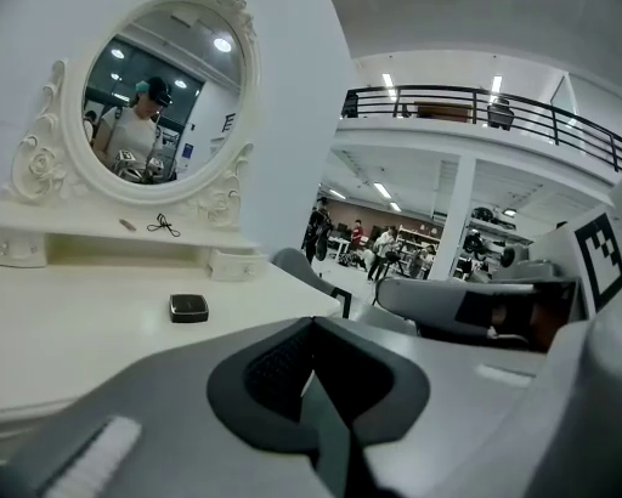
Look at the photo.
more distant: the surface at (465,219) or the surface at (390,129):
surface at (390,129)
additional distance the surface at (373,147) beyond the surface at (269,111) (m):
2.20
the surface at (358,241) observed depth (m):
4.32
the surface at (372,322) camera distance (m):
2.31
estimated depth of the surface at (221,210) (m):
0.55
d(the surface at (269,111), the surface at (372,322)) (m):
2.50
